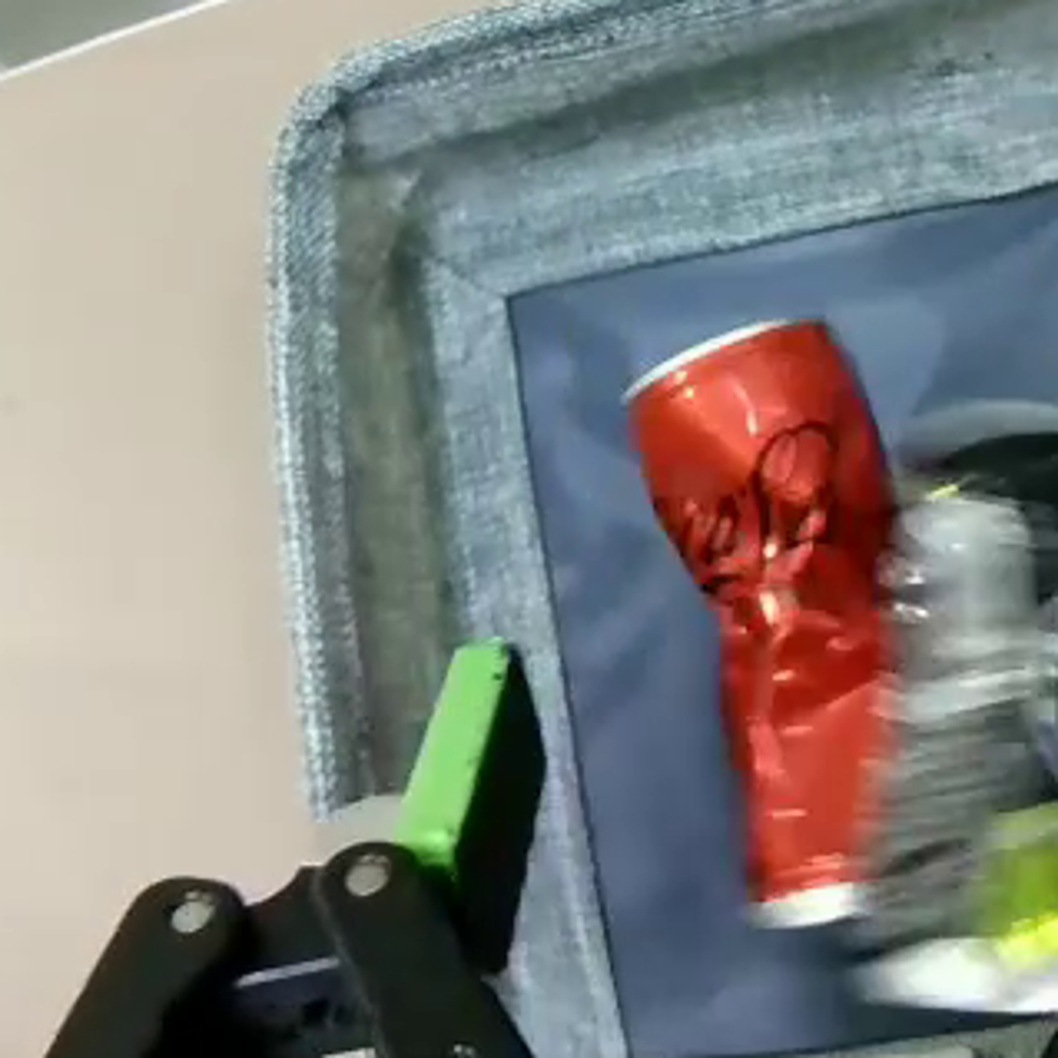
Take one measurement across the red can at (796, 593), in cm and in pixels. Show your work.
Real size ≈ 10.3 cm
Edges: (729, 332), (859, 836)
Apparent size = √((859 - 729)² + (836 - 332)²) = 520 px
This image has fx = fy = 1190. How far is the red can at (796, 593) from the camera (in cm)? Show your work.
Distance = focal length × real size / apparent size = 1190 × 10.3 / 520 = 23.6 cm
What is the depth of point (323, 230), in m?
0.25
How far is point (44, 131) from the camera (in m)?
0.39
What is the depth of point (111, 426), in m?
0.35
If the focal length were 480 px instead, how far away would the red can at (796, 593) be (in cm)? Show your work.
Distance = focal length × real size / apparent size = 480 × 10.3 / 520 = 9.5 cm
